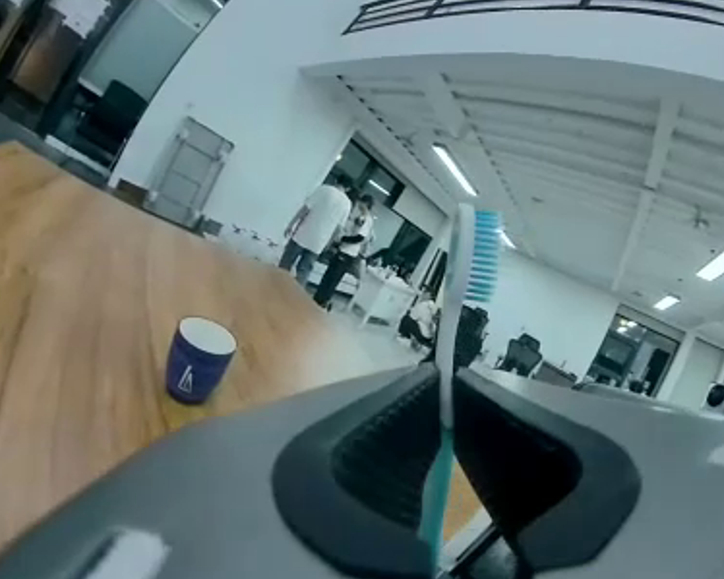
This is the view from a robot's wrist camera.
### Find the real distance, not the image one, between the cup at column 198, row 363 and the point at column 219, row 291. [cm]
40.2

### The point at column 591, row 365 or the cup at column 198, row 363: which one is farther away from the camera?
point at column 591, row 365

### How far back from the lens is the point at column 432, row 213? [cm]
614.0

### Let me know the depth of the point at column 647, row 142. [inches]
49.8

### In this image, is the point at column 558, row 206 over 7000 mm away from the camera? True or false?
false

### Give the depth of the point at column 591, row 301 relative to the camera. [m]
4.834

